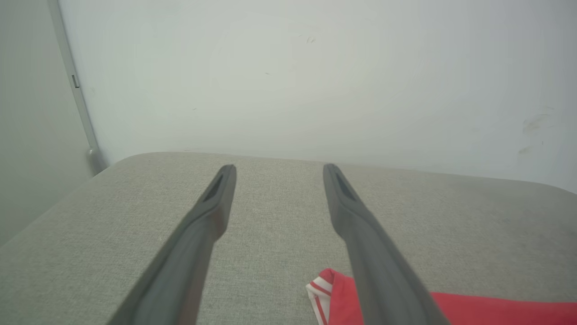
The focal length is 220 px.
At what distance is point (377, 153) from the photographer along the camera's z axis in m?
0.696

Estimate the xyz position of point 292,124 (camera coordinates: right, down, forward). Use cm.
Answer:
(1.2, -8.9, 66.0)

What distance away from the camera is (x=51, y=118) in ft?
1.800

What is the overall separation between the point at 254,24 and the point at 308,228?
20.03 inches

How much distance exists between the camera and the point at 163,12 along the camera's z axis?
21.31 inches

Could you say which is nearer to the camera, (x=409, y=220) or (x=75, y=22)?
(x=409, y=220)

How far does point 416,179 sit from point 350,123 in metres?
0.260

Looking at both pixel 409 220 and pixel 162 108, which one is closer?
pixel 409 220

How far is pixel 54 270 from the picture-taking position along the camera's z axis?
0.712 ft

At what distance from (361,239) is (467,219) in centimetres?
38.7

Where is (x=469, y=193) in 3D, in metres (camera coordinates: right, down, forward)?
(0.350, 0.077, 0.418)

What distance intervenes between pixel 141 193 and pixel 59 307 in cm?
17.6

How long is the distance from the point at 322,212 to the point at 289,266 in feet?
0.341

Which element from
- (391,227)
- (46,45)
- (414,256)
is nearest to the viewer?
(414,256)

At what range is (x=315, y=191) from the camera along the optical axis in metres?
0.377

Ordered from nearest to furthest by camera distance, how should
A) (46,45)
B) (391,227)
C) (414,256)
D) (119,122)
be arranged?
(414,256) → (391,227) → (46,45) → (119,122)

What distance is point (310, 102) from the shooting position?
0.632 meters

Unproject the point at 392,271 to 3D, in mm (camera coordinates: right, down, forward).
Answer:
(27, 31, 57)

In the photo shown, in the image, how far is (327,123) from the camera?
2.154ft

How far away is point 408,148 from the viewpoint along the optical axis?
0.689 metres

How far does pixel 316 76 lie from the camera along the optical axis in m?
0.602

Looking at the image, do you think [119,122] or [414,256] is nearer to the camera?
[414,256]

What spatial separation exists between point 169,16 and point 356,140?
1.993ft
